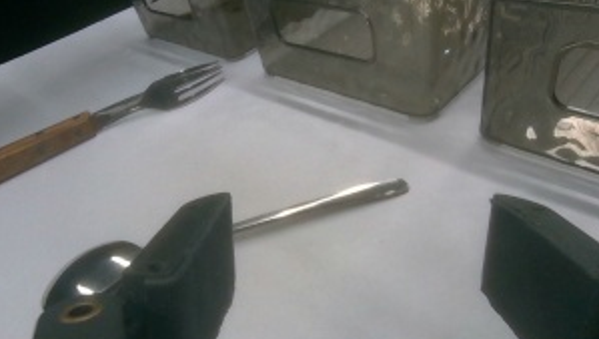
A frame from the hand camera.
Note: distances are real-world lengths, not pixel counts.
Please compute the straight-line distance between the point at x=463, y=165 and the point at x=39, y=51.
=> The distance separating the point at x=463, y=165 and the point at x=39, y=51 is roughly 0.474 m.
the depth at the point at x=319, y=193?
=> The camera sees the point at x=319, y=193 at a depth of 0.230 m.
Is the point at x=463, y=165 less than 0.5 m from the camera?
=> Yes
